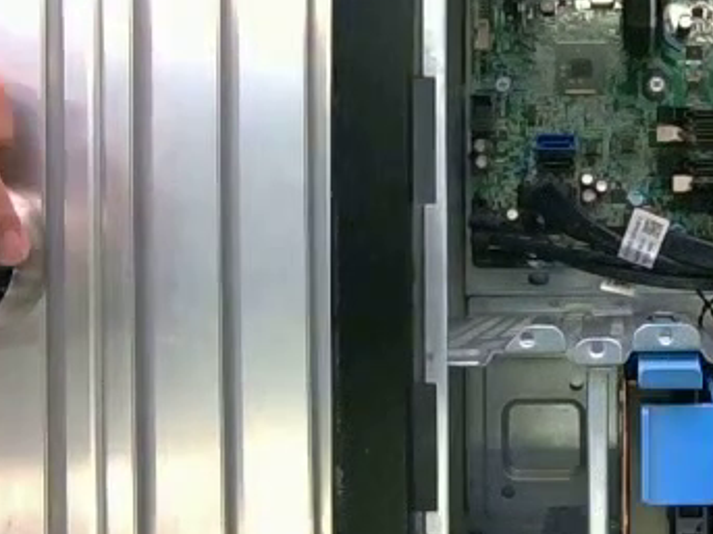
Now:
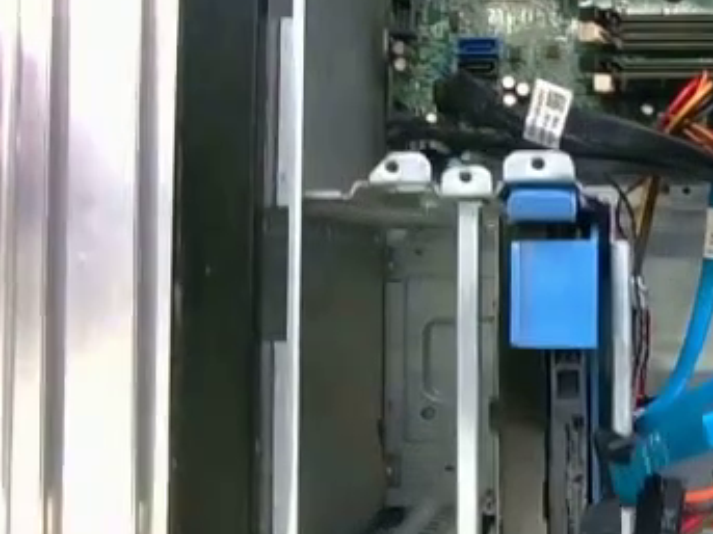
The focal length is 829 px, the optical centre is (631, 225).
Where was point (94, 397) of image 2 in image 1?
[184, 475]
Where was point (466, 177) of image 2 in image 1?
[598, 347]
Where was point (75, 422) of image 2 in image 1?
[166, 498]
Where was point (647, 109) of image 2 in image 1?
out of view
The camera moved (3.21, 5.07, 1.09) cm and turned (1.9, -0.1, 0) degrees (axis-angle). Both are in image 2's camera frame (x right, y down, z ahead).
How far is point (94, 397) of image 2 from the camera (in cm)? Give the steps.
In image 1: (184, 475)
Lens distortion: too large to triangulate
Depth by eye ≈ 35.9 cm
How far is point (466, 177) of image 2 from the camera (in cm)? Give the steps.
In image 1: (598, 347)
Lens distortion: small
Without the rotation = (598, 347) rotated by (-1.9, 0.1, 0) degrees = (599, 375)
Shift in y = 375 - 177 = 198 px
Pixels from centre = 375 - 225 = 150 px
Depth = (focal length · move down - pixels from centre · move ahead) / shift = (829 · 5.07 - 150 · 1.09) / 198 = (4203.03 - 163.5) / 198 = 4039.53 / 198 = 20.4 cm
